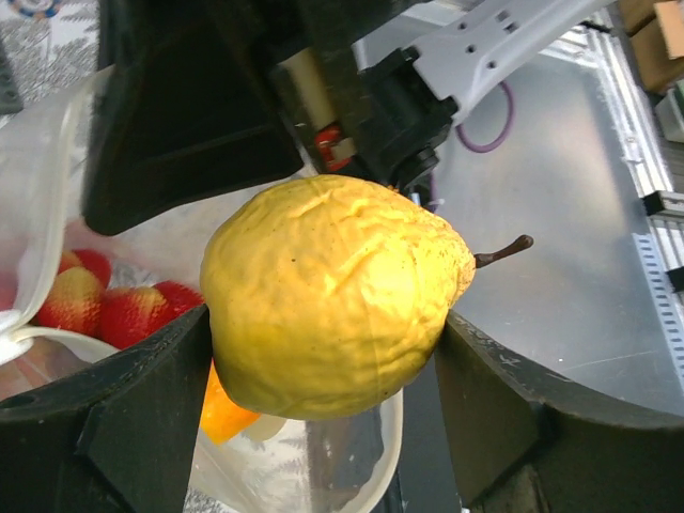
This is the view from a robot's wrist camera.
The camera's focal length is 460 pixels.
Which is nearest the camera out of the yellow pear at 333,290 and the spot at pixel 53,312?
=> The yellow pear at 333,290.
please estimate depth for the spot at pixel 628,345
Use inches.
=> Roughly 21.5 inches.
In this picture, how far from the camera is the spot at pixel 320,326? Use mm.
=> Roughly 110 millimetres.
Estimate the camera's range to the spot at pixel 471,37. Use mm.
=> Roughly 321 millimetres.
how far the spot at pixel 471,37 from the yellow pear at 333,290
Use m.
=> Roughly 0.281 metres.
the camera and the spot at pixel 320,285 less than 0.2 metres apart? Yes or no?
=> Yes.
